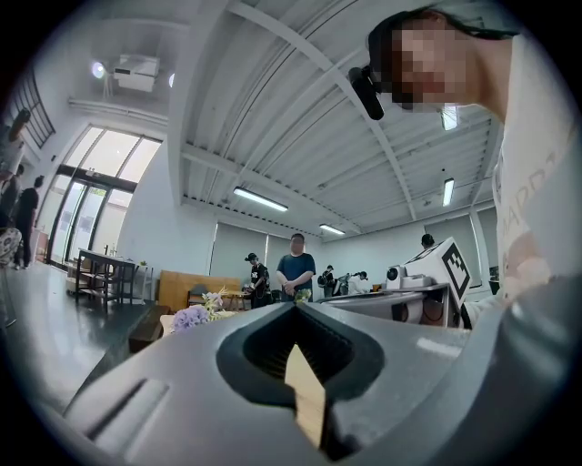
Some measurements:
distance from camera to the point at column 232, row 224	3.9 m
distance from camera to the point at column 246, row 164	1.8 m
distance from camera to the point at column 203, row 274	3.1 m
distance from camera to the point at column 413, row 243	3.5 m
